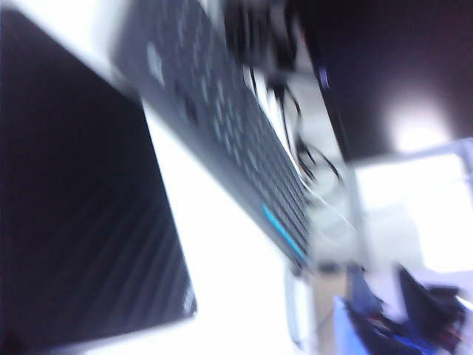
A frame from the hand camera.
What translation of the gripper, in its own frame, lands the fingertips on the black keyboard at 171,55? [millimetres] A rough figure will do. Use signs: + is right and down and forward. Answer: (-36, -45, 155)
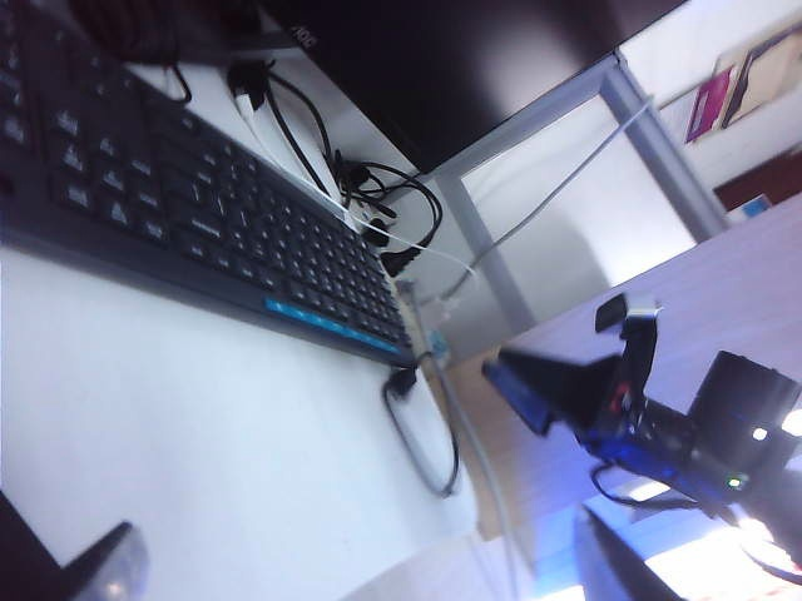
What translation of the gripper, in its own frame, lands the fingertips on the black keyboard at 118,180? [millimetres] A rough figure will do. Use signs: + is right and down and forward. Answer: (-122, -4, 182)
